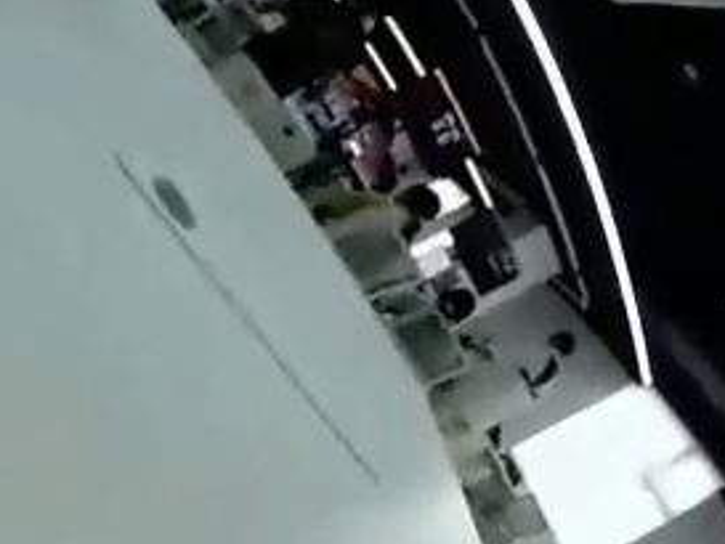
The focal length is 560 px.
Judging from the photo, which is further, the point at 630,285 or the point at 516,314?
the point at 516,314

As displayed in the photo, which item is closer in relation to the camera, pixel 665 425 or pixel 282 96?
pixel 282 96

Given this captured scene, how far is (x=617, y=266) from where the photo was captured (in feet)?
15.371

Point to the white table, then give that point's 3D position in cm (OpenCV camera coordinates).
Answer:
[51, 425], at (-7.9, 3.7, 12.4)

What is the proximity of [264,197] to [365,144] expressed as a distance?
113.60 inches

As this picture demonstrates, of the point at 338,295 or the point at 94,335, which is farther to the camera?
the point at 338,295

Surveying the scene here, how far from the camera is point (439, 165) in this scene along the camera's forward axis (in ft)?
11.378

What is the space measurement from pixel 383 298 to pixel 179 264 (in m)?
2.621

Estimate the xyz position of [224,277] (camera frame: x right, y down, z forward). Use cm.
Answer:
(-8.1, 0.2, 32.8)

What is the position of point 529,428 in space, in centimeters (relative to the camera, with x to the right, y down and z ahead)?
(179.2, 157.5, 559.9)

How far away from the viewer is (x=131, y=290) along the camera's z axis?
0.210 metres

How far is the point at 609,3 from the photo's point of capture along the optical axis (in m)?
2.831

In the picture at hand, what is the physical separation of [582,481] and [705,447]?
1.321 meters

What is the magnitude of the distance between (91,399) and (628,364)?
20.750ft

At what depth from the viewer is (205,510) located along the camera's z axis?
6.61 inches

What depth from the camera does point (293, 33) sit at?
8.207ft

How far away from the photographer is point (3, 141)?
17.5 centimetres

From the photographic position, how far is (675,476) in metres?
4.542
